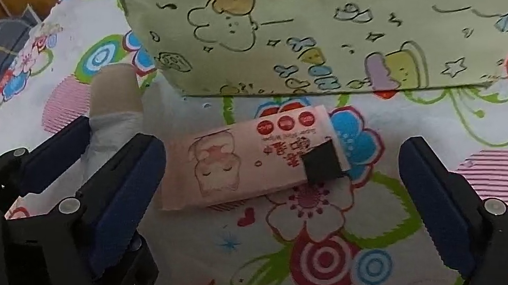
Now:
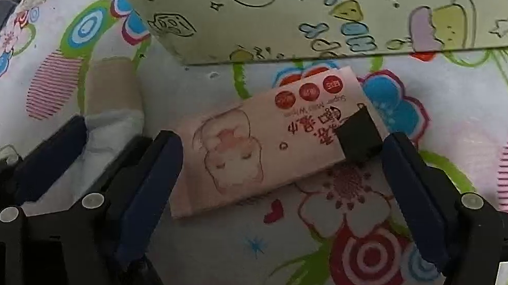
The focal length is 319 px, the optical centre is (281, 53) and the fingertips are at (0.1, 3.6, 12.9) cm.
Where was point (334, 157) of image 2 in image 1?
[298, 177]
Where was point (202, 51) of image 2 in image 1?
[197, 84]
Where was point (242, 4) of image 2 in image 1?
[227, 48]
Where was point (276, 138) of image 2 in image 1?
[253, 157]
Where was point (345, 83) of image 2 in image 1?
[317, 118]
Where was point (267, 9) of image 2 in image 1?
[247, 53]
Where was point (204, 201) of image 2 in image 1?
[189, 200]
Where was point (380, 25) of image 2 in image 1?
[340, 68]
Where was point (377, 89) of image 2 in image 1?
[340, 122]
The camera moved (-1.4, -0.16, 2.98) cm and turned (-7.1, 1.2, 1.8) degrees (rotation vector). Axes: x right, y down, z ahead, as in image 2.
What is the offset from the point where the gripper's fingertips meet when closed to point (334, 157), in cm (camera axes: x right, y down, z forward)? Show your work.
In image 1: (298, 177)
Lens distortion: small
Without the rotation = (298, 177) rotated by (7.1, -1.2, -1.8) degrees = (294, 133)
Disparity in x = 294 - 334 = -40 px
Pixels from centre = 294 - 281 = 13 px
Depth = (focal length * move right - pixels from centre * move ahead) / disparity = (319 * (-1.4) - 13 * 2.98) / (-40) = (-446.6 - 38.74) / (-40) = -485.34 / (-40) = 12.1 cm
Right of the camera ≈ 2.1 cm
Down from the camera ≈ 4.2 cm
Offset = (right, down, depth) - fingertips = (2.1, 4.2, 12.1) - (0.1, 3.6, 12.9) = (2.0, 0.6, -0.8) cm
Between the fingers? maybe
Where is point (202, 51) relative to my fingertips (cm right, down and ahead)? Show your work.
In image 1: (197, 84)
Lens distortion: too large to triangulate
Estimated depth ≈ 14.5 cm
Right of the camera = (x - centre x) * depth / focal length = (202 - 281) * 14.5 / 319 = -3.6 cm
Down from the camera = (y - centre y) * depth / focal length = (51 - 53) * 14.5 / 319 = -0.1 cm
Offset = (right, down, depth) - fingertips = (-3.6, -0.1, 14.5) - (0.1, 3.6, 12.9) = (-3.7, -3.7, 1.6) cm
Between the fingers? no
